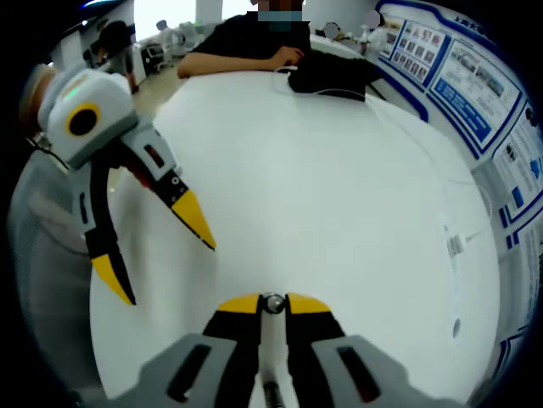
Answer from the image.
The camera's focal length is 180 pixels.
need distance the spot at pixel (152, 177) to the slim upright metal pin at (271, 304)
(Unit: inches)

About 4.8 in.

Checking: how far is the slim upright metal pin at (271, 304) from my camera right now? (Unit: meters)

Approximately 0.105 m.

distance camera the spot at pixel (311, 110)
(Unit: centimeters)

Somewhere near 32.4 cm.

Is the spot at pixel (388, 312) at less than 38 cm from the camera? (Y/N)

Y

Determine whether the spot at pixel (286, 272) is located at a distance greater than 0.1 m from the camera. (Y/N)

Y

